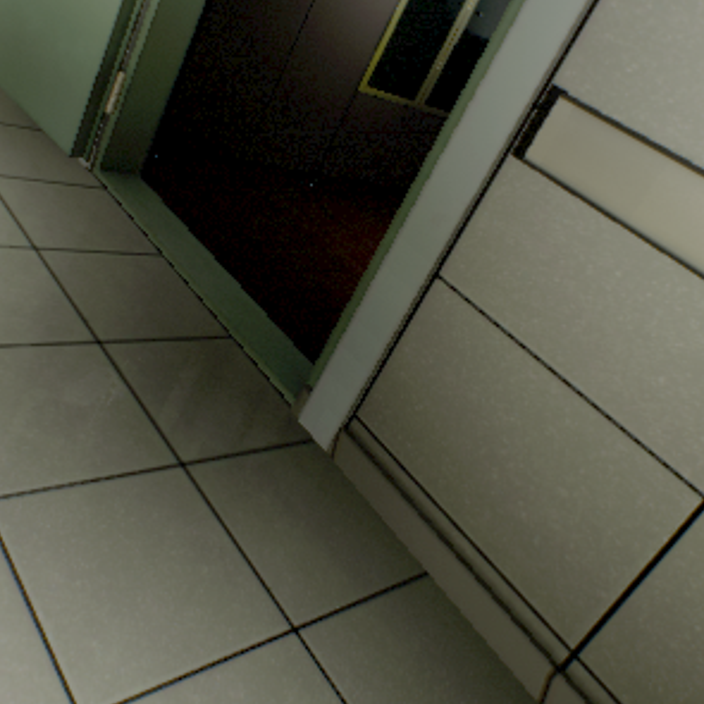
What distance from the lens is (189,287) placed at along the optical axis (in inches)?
107

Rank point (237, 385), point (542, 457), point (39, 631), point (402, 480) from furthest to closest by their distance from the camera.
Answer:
point (237, 385), point (402, 480), point (542, 457), point (39, 631)

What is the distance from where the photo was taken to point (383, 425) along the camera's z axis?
2.17 m

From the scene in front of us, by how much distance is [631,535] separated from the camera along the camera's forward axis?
1.73 meters

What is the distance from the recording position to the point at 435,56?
431 cm

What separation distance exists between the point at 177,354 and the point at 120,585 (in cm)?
89

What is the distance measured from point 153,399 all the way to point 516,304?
1003 millimetres

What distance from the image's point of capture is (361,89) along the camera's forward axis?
161 inches

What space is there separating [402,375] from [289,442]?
0.39m

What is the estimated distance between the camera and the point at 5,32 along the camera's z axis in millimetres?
3288

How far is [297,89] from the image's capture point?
3812mm

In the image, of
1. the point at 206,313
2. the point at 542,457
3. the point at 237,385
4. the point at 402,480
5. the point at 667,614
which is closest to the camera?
the point at 667,614

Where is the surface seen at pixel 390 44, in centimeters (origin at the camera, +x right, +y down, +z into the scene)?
(20, -168, 402)

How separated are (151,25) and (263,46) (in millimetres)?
790

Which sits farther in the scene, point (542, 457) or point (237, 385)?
point (237, 385)

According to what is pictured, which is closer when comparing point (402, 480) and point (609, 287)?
point (609, 287)

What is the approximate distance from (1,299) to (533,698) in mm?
1729

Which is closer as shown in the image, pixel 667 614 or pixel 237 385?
pixel 667 614

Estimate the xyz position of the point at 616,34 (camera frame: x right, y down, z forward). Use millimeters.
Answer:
(585, -710, 1665)

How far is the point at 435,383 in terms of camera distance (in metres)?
2.04

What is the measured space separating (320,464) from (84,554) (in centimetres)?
79

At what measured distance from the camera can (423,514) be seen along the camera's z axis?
2084 mm

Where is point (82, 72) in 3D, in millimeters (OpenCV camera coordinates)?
(-1106, -1144, 2971)
